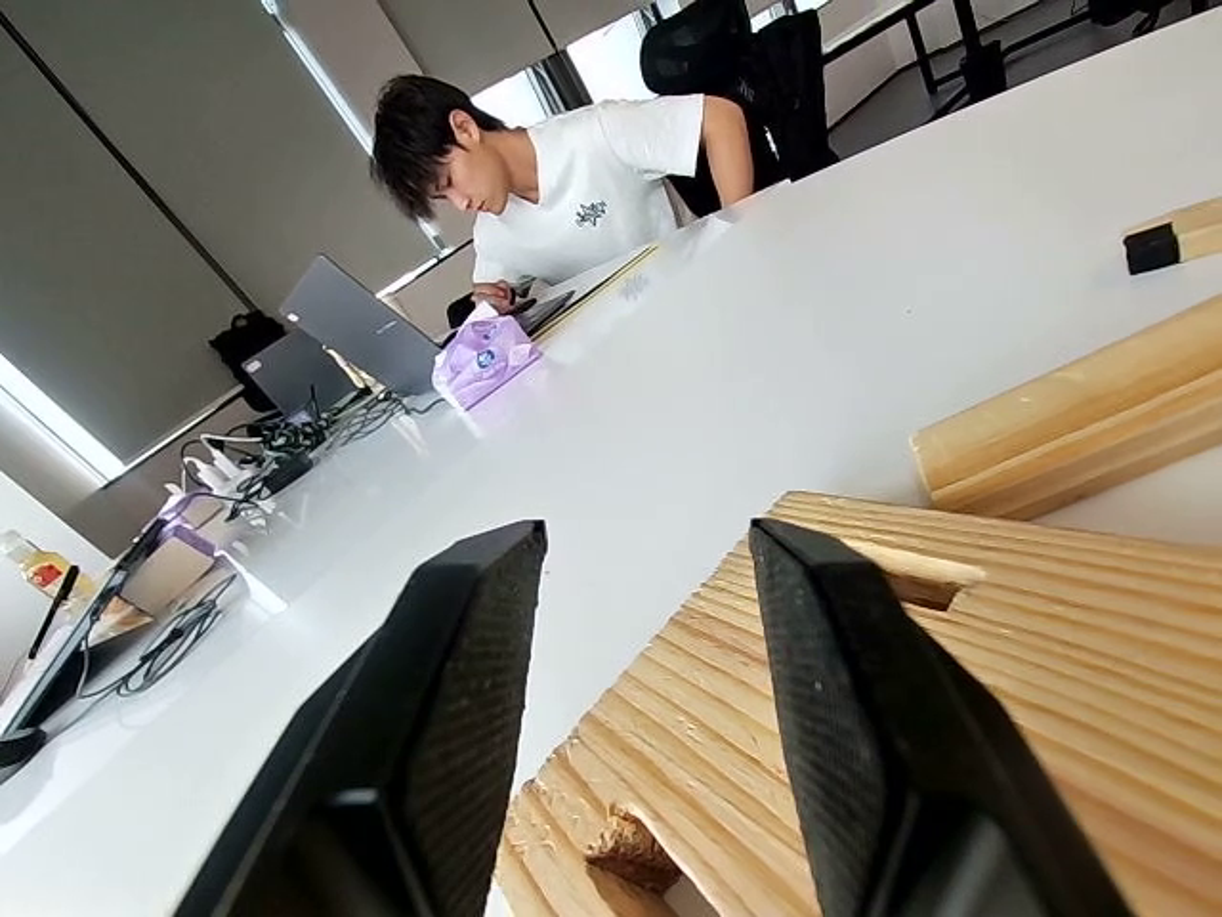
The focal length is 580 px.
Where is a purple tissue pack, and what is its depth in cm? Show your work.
Location: (489, 352)
Endpoints: (438, 389), (520, 327)
Size in the image = sqrt((520 - 438)**2 + (389 - 327)**2) = 103 px
Real size ~ 12.3 cm
Depth = focal length * real size / size in the image = 580 * 12.3 / 103 = 69.3 cm
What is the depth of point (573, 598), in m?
0.247
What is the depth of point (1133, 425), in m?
0.142
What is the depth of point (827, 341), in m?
0.313
